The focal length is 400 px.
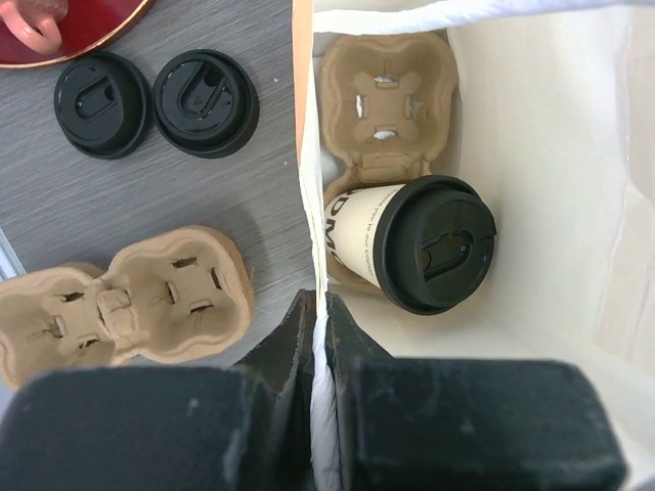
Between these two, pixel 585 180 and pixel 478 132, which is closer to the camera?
pixel 585 180

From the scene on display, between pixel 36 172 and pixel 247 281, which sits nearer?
pixel 247 281

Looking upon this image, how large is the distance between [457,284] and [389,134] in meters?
0.120

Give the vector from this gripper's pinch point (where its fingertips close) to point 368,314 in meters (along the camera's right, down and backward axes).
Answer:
(0.031, 0.027, -0.124)

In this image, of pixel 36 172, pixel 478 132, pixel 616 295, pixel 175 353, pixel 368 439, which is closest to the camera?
pixel 368 439

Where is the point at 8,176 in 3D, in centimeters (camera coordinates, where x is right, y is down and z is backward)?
(-29.4, -6.6, -36.6)

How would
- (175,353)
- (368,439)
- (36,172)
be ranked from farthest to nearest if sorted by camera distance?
(36,172), (175,353), (368,439)

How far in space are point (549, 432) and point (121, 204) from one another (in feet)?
1.324

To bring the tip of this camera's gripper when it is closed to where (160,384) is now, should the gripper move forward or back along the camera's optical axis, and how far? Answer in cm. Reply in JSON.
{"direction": "back", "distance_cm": 11.6}

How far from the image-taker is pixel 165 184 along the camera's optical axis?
36.9 centimetres

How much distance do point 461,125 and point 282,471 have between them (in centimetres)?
27.3

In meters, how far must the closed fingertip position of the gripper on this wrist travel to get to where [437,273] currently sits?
0.097

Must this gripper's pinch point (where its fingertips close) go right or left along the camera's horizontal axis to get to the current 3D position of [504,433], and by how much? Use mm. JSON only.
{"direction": "right", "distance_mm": 17}

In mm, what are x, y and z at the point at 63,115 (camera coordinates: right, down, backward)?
(-223, -112, -335)

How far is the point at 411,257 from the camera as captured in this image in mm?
205

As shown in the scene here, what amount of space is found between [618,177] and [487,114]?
0.091 metres

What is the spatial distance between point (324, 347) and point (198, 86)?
305mm

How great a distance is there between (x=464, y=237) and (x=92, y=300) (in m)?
0.286

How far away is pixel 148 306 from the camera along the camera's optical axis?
1.097ft

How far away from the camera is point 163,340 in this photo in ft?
1.086

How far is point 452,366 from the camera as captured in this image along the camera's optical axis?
0.113 feet

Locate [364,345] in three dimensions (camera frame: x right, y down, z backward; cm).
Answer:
(0.8, 2.2, -9.1)

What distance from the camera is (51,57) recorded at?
327 millimetres

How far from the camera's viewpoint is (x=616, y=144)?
0.617ft

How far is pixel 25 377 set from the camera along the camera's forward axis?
329 mm

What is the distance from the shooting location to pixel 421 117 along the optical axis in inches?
11.29

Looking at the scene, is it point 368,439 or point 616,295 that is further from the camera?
point 616,295
